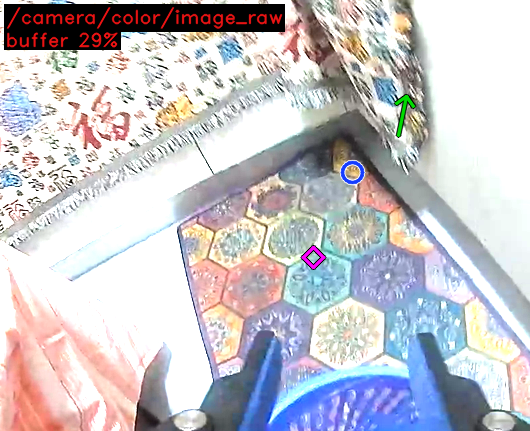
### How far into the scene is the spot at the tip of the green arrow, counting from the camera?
52.2cm.

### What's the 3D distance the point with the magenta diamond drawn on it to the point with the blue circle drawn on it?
24.2cm.

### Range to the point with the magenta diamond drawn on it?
79.4cm.

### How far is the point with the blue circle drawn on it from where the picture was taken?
91.9cm.

